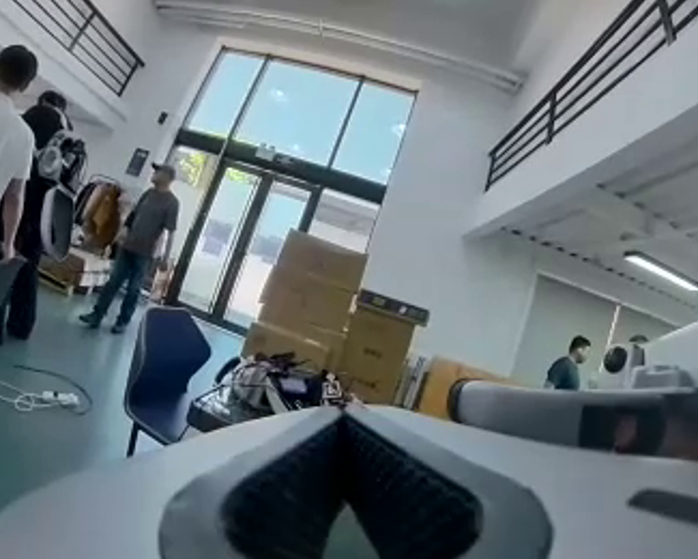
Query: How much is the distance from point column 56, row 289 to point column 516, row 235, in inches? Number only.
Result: 216
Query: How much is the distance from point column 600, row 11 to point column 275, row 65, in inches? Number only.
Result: 171
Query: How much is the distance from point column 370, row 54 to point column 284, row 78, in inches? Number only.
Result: 54
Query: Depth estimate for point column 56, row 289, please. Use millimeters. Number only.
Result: 2775
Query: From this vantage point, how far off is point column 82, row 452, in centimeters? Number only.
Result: 114
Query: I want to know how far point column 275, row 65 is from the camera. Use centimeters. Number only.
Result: 436
